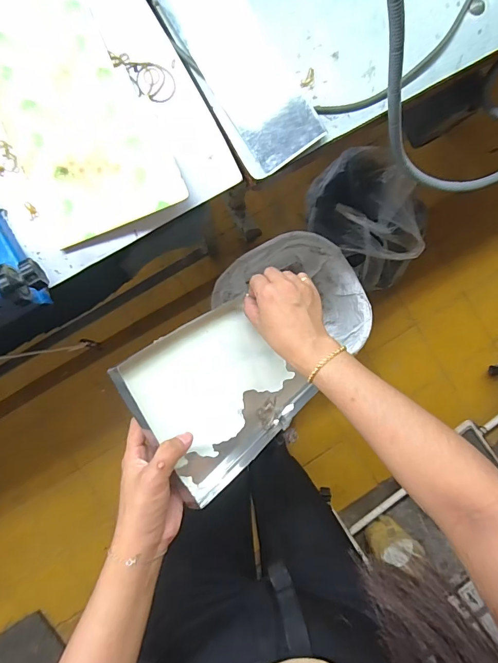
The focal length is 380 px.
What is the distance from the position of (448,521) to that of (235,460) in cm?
21.5

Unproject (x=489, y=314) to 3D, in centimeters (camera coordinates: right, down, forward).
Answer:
(82.0, -5.9, 129.3)

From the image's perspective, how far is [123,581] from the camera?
0.32 m

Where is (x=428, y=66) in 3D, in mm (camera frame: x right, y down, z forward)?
(236, -350, 499)

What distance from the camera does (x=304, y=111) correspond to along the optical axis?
18.26 inches

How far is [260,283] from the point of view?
43.7 cm

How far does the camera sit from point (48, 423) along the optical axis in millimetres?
1286

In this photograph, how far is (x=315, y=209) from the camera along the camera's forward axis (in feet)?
3.74

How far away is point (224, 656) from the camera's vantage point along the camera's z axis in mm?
370

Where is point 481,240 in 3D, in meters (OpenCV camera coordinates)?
(0.773, -0.303, 1.260)

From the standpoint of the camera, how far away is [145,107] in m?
0.47

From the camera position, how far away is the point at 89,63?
1.496 ft

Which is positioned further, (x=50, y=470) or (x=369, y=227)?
(x=50, y=470)

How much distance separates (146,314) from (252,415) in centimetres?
86.3

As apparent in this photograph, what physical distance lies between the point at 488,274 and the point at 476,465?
1.19 metres

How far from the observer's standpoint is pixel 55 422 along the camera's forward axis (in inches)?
50.88

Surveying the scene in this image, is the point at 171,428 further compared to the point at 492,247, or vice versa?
the point at 492,247

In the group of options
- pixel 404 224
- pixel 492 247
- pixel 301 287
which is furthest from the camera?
pixel 492 247

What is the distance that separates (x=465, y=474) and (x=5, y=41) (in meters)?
0.67

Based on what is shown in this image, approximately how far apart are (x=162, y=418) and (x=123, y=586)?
14.4cm

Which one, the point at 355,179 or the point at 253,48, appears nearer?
the point at 253,48

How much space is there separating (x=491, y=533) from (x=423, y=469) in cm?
6.4

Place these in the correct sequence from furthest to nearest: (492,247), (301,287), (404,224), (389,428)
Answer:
(492,247), (404,224), (301,287), (389,428)
